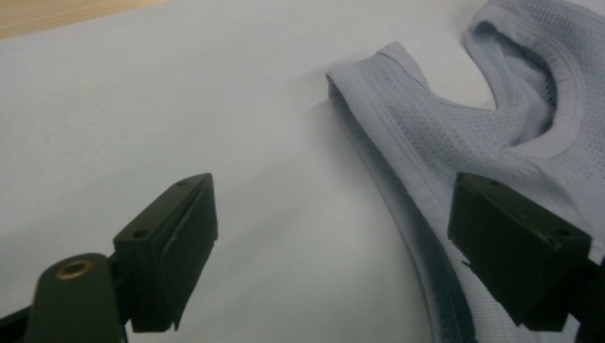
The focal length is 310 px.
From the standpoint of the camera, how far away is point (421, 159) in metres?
0.160

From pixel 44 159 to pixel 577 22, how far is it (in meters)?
0.317

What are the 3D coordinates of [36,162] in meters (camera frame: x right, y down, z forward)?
(-0.127, -0.005, 0.146)

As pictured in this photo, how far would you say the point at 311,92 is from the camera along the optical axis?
192 mm

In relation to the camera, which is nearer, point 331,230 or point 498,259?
point 498,259

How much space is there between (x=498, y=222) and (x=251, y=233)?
106 mm

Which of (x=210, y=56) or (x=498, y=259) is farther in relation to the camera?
(x=210, y=56)

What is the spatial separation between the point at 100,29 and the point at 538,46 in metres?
0.289

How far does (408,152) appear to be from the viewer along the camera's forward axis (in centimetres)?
15.9

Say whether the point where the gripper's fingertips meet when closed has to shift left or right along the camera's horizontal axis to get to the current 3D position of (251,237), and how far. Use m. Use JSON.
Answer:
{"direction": "left", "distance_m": 0.034}

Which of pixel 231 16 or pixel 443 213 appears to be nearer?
pixel 443 213

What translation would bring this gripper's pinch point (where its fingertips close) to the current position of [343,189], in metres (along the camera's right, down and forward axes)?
(0.012, 0.002, 0.055)

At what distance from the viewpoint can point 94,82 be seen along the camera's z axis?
6.64 inches

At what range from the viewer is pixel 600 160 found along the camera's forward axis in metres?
0.197

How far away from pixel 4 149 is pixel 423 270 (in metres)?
0.211

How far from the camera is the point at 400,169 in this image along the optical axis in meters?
0.157

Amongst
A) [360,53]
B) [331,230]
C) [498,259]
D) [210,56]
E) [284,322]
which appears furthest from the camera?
[360,53]

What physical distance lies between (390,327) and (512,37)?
220mm

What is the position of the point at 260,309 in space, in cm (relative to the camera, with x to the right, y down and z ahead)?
(-1.9, 6.1, 13.7)

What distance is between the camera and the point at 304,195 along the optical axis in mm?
163

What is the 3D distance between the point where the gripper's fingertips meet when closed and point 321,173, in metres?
0.057

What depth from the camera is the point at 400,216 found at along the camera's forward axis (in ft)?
0.544

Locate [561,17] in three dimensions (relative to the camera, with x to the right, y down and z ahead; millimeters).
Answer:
(169, -101, 201)

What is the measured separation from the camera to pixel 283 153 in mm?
171

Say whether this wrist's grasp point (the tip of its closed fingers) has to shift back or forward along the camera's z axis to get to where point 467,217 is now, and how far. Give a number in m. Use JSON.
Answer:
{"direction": "back", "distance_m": 0.027}

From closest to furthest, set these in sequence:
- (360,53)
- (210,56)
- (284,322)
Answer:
(284,322) < (210,56) < (360,53)

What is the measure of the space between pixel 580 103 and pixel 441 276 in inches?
6.21
